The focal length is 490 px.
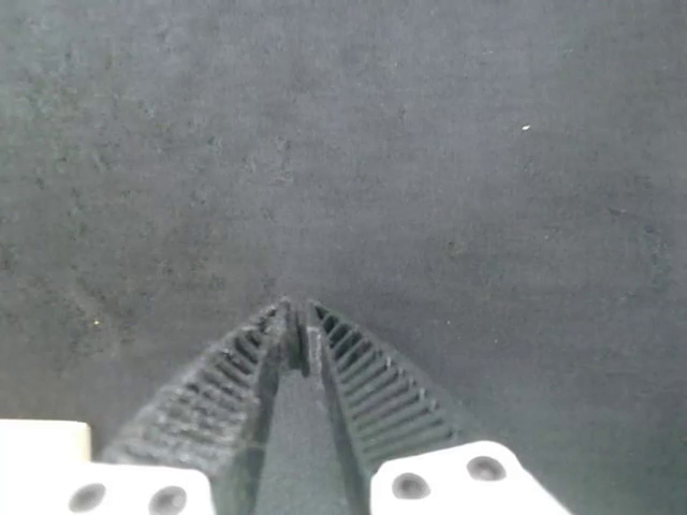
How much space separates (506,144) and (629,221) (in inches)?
1.59

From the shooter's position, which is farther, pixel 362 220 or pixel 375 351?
pixel 362 220

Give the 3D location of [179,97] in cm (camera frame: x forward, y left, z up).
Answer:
(13.7, 4.4, 4.3)

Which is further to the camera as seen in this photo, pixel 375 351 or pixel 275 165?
pixel 275 165

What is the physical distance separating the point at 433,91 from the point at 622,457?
0.382 feet

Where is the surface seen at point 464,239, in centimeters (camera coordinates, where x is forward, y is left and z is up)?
(13.7, -3.6, 0.3)

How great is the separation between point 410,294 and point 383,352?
35mm

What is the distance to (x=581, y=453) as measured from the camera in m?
0.139

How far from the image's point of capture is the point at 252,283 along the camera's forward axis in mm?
138

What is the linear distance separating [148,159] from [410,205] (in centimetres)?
7.5

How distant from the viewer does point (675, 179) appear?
13.5 cm

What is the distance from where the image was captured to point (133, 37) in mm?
137

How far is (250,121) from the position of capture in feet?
0.449

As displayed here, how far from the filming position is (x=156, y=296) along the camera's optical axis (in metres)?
0.138

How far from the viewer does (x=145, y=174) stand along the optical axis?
13.8cm

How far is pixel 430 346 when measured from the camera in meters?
0.138

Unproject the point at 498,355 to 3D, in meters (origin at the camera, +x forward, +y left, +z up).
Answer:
(0.138, -0.045, -0.030)

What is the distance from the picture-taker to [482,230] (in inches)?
5.37

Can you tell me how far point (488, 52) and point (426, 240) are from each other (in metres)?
0.055

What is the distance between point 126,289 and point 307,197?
0.189ft
